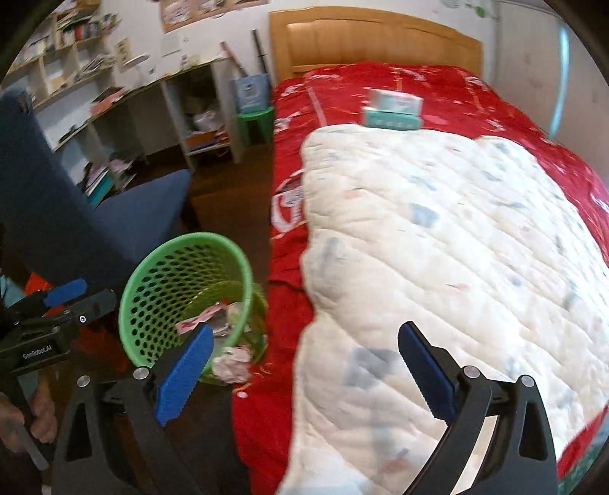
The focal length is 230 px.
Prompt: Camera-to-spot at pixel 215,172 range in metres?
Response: 1.47 m

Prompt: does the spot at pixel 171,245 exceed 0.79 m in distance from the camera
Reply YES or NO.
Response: NO

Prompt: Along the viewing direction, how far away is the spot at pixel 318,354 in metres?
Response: 0.20 m

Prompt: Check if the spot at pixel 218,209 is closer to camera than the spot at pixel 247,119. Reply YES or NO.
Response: YES

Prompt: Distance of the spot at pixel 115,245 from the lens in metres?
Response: 0.33 m

